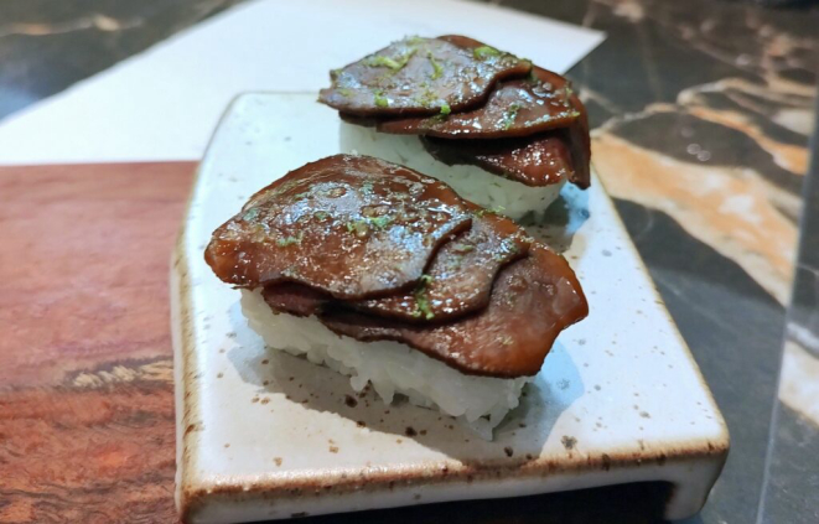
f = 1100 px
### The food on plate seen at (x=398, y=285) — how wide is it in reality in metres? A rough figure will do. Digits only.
0.04

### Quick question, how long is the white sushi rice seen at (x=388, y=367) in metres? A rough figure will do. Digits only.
0.05

